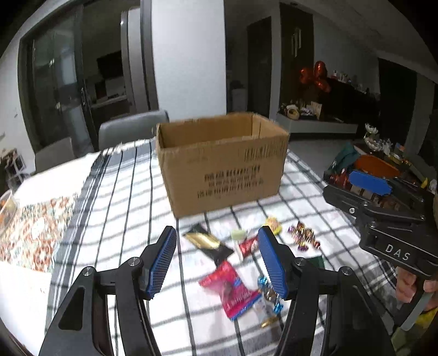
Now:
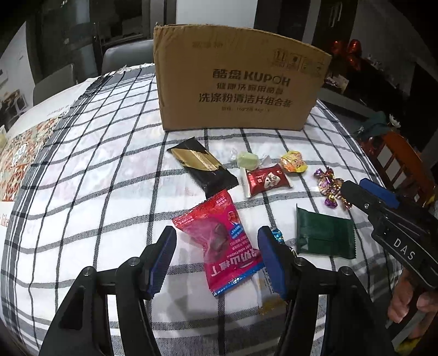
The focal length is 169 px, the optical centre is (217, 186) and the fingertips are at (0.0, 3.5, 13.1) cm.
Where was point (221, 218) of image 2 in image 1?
[227, 277]
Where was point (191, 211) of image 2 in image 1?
[208, 275]
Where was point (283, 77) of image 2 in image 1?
[254, 166]
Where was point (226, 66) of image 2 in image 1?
[213, 171]
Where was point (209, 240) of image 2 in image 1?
[222, 290]
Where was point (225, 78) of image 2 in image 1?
[213, 179]
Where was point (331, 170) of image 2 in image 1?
[301, 223]
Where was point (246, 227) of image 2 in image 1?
[243, 279]
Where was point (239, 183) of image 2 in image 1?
[234, 251]
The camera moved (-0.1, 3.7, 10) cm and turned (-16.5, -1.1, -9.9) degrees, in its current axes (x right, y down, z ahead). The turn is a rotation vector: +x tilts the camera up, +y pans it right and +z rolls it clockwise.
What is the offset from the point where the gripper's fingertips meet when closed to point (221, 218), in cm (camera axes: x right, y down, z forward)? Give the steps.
In image 1: (227, 277)
Lens distortion: too large to triangulate
Depth by eye ~ 13.5 cm
Right of the camera = (x - centre x) * depth / focal length = (221 - 217) * 13.5 / 169 = 0.3 cm
Down from the camera = (y - centre y) * depth / focal length = (218 - 186) * 13.5 / 169 = 2.6 cm
From the fingertips = (right, down, depth) - fingertips = (0.3, 2.6, 13.5) - (0.0, 3.5, 13.1) = (0.3, -0.9, 0.4) cm
Between the fingers? maybe
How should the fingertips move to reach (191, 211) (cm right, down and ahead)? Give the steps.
In image 1: (208, 275)
Lens distortion: too large to triangulate
Depth by eye ~ 13.9 cm
Right of the camera = (x - centre x) * depth / focal length = (191 - 217) * 13.9 / 169 = -2.1 cm
Down from the camera = (y - centre y) * depth / focal length = (211 - 186) * 13.9 / 169 = 2.1 cm
From the fingertips = (right, down, depth) - fingertips = (-2.1, 2.1, 13.9) - (0.0, 3.5, 13.1) = (-2.1, -1.4, 0.8) cm
Between the fingers? maybe
